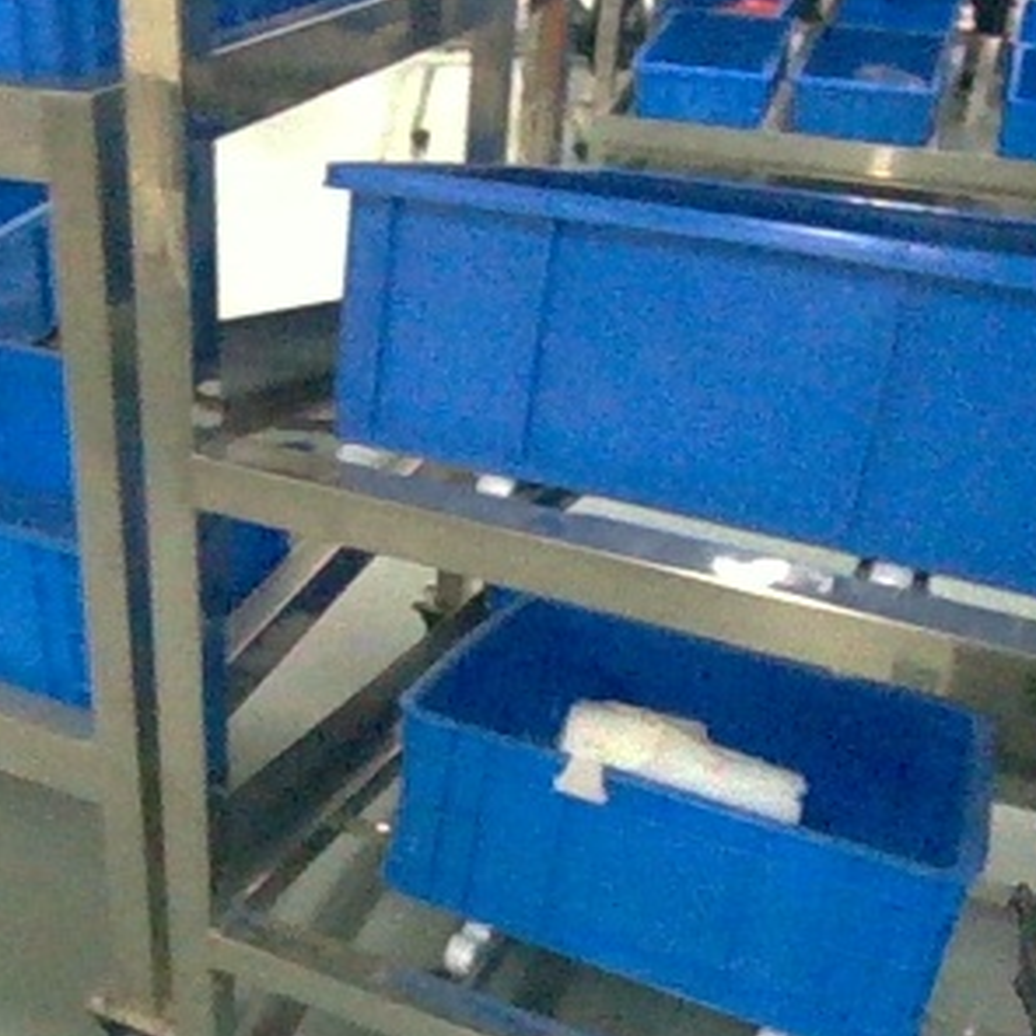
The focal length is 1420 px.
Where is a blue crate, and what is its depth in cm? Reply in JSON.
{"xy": [806, 929], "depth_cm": 99.3}
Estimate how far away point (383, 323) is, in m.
0.87
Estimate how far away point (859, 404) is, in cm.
75.0
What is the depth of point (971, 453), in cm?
73.3
